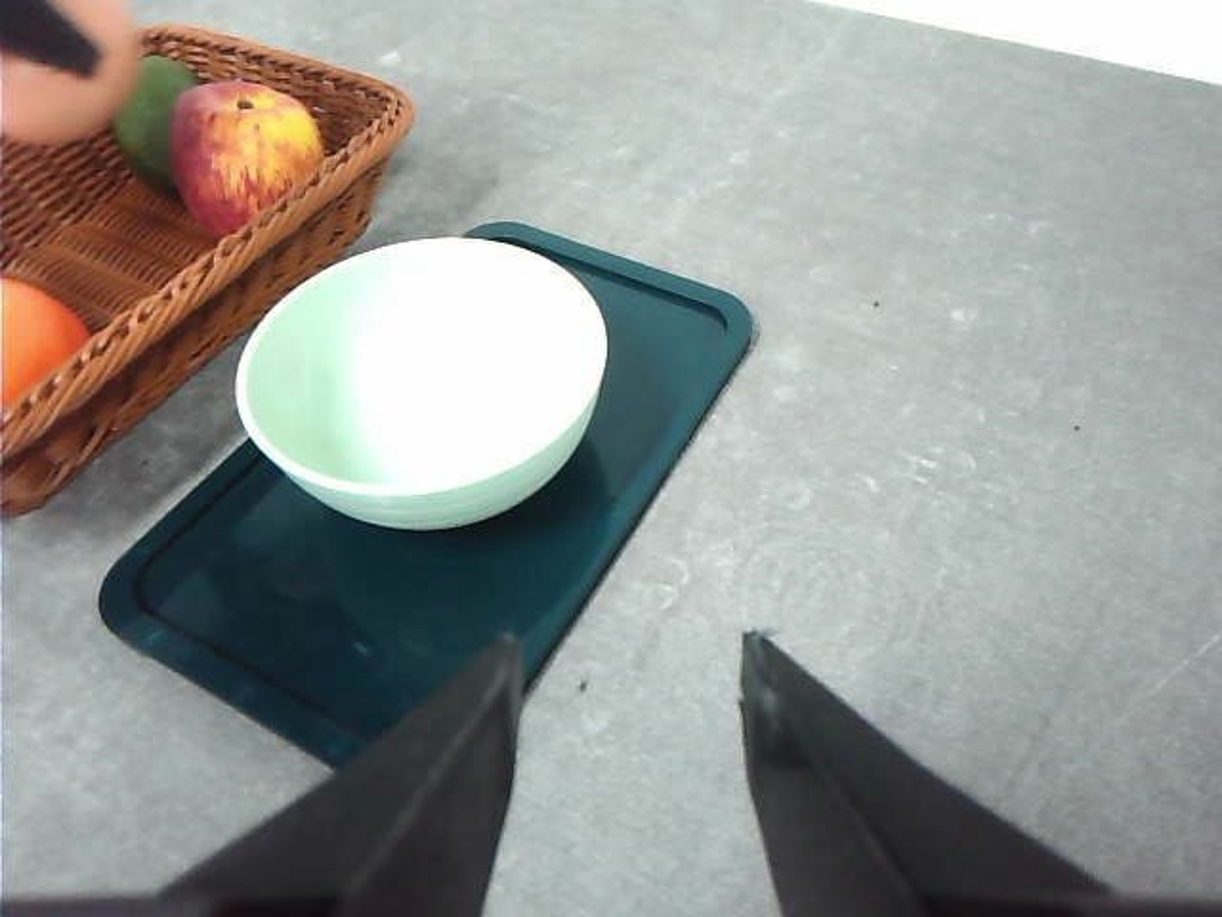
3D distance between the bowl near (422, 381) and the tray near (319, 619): 4.2 inches
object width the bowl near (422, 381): 5.1 inches
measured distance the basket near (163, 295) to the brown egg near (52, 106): 3.5 inches
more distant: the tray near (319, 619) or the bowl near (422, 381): the bowl
